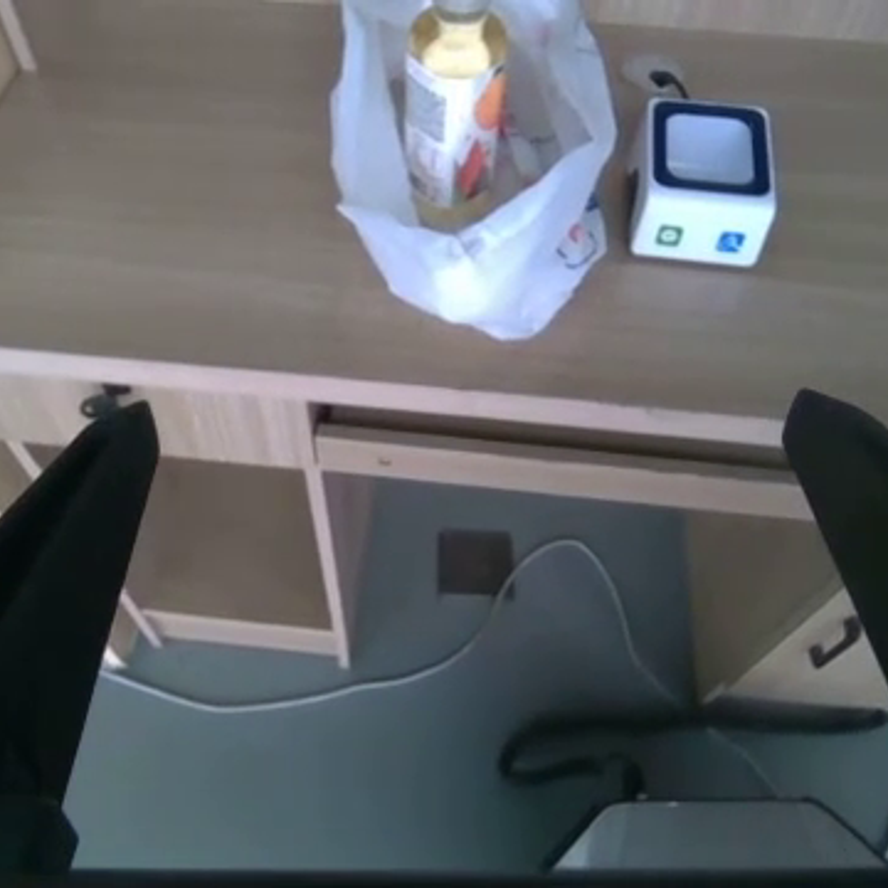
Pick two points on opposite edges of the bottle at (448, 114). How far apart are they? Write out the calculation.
Actual span ≈ 6.5 cm
Edges: (405, 114), (501, 114)
Span in the image = 501 − 405 = 96 px
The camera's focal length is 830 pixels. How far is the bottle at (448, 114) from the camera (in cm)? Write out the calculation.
Distance from the camera = focal length × actual span ÷ span in the image = 830 × 6.5 ÷ 96 = 56.2 cm
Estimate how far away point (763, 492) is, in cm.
60.7
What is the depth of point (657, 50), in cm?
74.4
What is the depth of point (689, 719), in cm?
107.3
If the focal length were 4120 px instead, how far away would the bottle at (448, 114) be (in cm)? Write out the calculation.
Distance from the camera = focal length × actual span ÷ span in the image = 4120 × 6.5 ÷ 96 = 279.0 cm
